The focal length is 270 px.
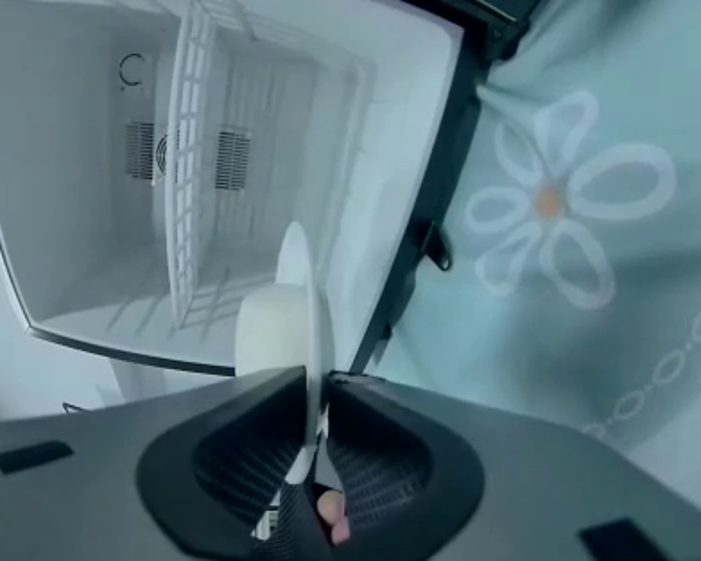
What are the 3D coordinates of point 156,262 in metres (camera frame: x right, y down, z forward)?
(-0.305, -0.020, 0.366)

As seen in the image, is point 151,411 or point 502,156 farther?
point 502,156

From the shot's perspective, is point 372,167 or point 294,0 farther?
point 372,167

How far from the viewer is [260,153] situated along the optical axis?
346mm

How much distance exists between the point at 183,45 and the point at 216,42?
0.106m

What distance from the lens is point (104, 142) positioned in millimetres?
265

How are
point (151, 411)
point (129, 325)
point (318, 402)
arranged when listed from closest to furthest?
point (151, 411), point (318, 402), point (129, 325)

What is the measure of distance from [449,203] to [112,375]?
1317 millimetres

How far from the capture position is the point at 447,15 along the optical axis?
13.4cm

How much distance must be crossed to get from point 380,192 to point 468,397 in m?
0.204

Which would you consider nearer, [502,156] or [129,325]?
[502,156]

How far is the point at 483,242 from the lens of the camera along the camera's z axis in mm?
202

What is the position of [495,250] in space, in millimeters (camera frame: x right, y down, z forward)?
(107, -20, 190)

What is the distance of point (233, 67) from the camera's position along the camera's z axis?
0.269m

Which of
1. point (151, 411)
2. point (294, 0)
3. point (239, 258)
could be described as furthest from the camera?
point (239, 258)

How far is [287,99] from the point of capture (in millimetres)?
312

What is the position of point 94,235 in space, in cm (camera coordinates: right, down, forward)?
(-37.7, -5.3, 29.4)

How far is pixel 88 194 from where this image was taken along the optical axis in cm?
26.3

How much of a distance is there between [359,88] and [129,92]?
32.9 cm

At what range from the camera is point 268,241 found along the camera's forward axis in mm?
425

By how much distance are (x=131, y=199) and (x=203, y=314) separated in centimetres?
22.6

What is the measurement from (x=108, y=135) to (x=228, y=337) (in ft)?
1.139

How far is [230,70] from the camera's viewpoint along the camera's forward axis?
0.271 m
